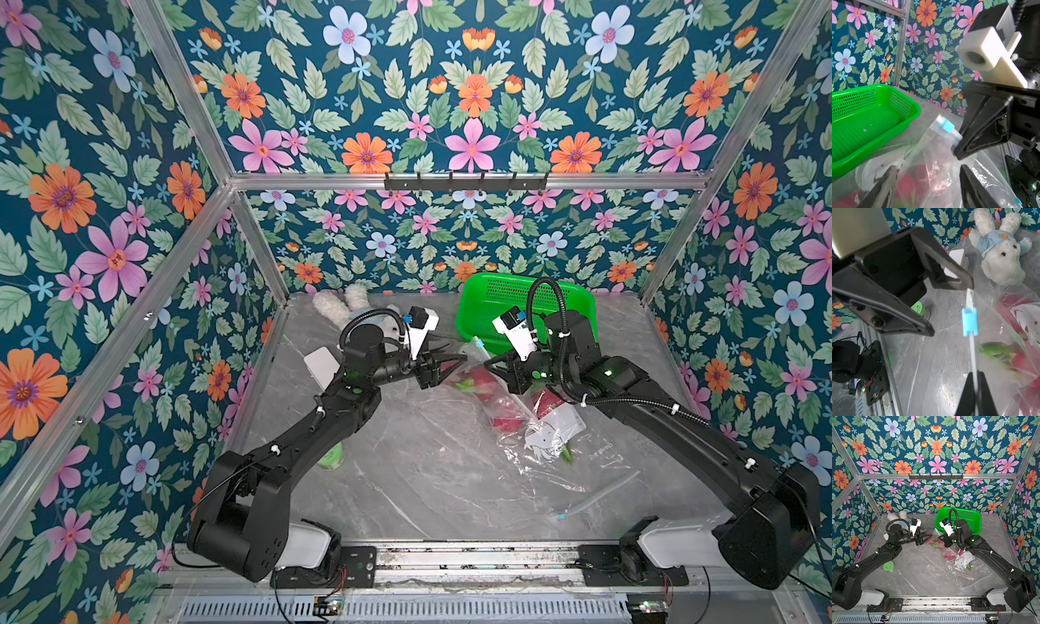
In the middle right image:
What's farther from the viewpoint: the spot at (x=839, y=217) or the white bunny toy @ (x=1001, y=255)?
The white bunny toy @ (x=1001, y=255).
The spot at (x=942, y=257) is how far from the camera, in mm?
122 mm.
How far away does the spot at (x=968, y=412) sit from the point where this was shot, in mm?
60 mm.
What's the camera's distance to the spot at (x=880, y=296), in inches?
4.3 in.
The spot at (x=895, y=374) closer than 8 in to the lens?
Nope.
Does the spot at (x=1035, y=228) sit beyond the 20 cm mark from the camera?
Yep.
